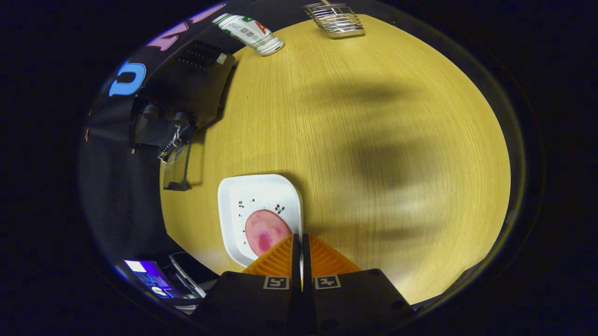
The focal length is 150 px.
Prompt: How far away from the viewer does the yellow wooden table @ (383, 140) sit (centimeters)? Reply in plain English.
Response: The range from the camera to the yellow wooden table @ (383, 140) is 12.4 cm.

Prompt: Which lies at a shorter distance from the camera: the spot at (388, 232) or the black toaster oven @ (196, 84)? Reply in plain English.
Response: Checking the spot at (388, 232) against the black toaster oven @ (196, 84), the one with less depth is the spot at (388, 232).

Prompt: So how far away from us is the white square plate @ (243, 196) in this picture (centimeters)? Reply in plain English.
Response: From where the picture was taken, the white square plate @ (243, 196) is about 20.3 cm away.

Prompt: The spot at (232, 154) or the spot at (359, 260): which one is nearer the camera? Reply in plain English.
Response: Of the spot at (232, 154) and the spot at (359, 260), nearest the camera position is the spot at (359, 260).

